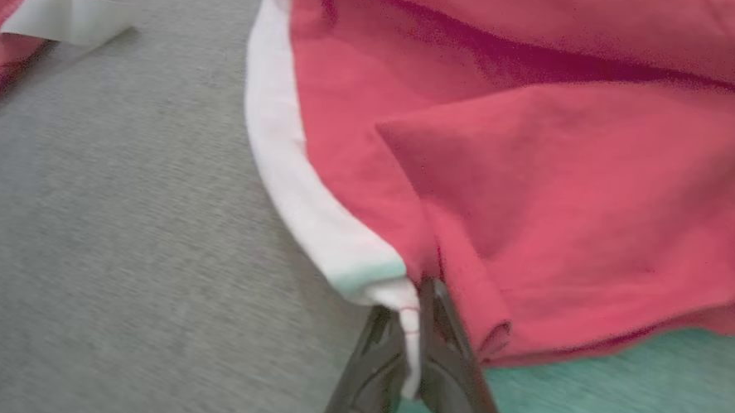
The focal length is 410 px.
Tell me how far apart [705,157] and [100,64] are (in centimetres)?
24.7

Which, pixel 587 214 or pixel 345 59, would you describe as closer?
pixel 587 214

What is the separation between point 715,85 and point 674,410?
100 millimetres

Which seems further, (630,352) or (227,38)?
(227,38)

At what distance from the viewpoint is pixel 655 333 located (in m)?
0.09

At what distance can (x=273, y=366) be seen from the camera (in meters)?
0.11

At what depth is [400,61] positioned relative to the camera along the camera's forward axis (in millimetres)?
162

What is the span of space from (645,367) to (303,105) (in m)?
0.13

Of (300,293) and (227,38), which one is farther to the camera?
(227,38)

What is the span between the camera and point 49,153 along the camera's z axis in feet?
0.57

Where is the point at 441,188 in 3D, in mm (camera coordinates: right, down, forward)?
(21, -5, 115)

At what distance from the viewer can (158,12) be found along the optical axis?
0.24m

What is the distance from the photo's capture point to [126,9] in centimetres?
21.5

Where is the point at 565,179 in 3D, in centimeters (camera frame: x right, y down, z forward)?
(5.7, -0.8, 11.4)

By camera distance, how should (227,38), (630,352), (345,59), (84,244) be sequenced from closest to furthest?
(630,352) < (84,244) < (345,59) < (227,38)

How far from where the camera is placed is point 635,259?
10.0 cm

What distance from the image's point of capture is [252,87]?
16.2cm

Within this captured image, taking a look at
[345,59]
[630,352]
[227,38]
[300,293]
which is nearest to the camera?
[630,352]

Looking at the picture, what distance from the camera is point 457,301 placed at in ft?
0.31

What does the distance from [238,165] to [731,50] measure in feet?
0.52

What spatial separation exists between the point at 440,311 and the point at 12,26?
23.5 centimetres

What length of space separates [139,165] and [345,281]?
0.348 feet

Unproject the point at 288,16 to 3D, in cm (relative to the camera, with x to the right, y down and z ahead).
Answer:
(-3.3, -8.1, 18.9)
